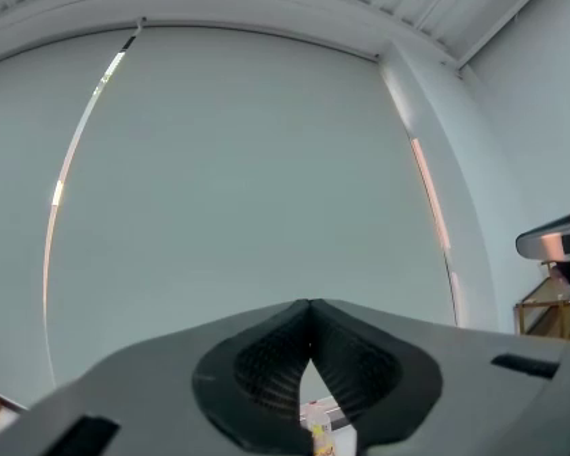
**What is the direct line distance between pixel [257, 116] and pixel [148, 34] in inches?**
Estimated: 40.7 inches.

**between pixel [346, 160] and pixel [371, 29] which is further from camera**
The farther one is pixel [371, 29].

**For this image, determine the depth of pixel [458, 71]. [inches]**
About 53.3 inches.

